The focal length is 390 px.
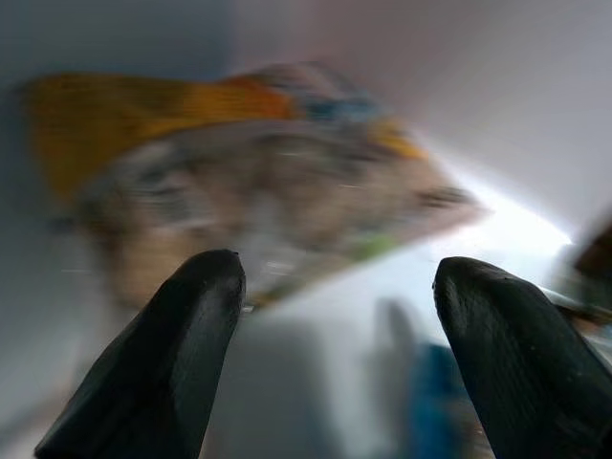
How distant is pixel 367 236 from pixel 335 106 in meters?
0.084

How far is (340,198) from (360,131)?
51mm

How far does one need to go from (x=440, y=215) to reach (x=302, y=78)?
108mm

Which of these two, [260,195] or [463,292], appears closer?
[463,292]

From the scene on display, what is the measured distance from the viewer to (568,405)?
54 millimetres

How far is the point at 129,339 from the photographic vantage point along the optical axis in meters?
0.063

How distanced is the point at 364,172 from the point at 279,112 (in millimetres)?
53

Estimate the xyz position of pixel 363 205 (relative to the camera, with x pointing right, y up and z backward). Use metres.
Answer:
(0.021, 0.010, -0.159)

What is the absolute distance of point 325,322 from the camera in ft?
0.462

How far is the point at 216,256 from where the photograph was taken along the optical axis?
93 mm

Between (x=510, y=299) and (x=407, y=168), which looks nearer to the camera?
(x=510, y=299)

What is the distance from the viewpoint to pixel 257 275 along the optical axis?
12.9 centimetres

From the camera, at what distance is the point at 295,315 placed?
0.139m

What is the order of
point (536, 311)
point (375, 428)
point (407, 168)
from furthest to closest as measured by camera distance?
point (407, 168) → point (375, 428) → point (536, 311)

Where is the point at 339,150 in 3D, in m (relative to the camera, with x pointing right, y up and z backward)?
(0.012, 0.035, -0.175)

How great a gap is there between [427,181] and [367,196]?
4.1cm

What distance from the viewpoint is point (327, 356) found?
133 mm

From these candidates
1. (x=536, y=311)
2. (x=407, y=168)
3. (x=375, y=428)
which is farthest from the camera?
(x=407, y=168)

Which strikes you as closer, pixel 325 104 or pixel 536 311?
pixel 536 311

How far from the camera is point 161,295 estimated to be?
0.239 ft

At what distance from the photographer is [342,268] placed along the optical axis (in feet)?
0.488

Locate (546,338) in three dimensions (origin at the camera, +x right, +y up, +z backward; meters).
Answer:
(0.038, -0.018, -0.062)

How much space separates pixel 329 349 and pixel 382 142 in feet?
0.345
